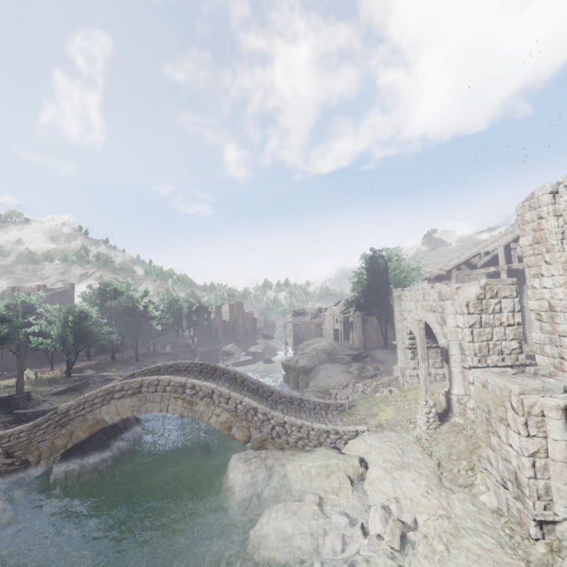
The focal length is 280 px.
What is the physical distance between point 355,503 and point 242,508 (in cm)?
441

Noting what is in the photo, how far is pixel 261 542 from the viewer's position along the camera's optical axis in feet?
29.5

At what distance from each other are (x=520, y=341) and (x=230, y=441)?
1625 centimetres

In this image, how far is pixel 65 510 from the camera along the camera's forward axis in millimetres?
11898

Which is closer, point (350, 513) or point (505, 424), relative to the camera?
point (505, 424)

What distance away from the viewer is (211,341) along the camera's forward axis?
79250mm

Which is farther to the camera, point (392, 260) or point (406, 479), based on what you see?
point (392, 260)

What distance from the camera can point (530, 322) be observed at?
73.4 feet

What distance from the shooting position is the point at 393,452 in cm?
1159

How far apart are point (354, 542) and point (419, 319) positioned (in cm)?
1156

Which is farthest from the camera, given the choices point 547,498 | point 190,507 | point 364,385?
point 364,385

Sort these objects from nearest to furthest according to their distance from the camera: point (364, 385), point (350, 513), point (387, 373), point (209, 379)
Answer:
1. point (350, 513)
2. point (209, 379)
3. point (364, 385)
4. point (387, 373)

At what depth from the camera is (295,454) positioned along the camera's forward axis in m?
12.8

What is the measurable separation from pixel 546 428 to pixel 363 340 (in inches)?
1422

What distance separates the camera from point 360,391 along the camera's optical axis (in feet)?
65.2

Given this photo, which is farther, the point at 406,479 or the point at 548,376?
the point at 406,479

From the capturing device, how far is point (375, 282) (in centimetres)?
3541

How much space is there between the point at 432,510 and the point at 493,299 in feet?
29.4

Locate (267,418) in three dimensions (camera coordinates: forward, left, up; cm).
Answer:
(1367, 79, -652)

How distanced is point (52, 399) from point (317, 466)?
23914mm

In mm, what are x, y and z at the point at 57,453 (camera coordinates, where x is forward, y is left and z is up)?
(13375, 10679, -8004)

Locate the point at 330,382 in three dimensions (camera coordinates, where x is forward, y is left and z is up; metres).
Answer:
(22.94, -3.76, -7.99)

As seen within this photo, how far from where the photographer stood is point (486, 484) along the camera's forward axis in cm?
880
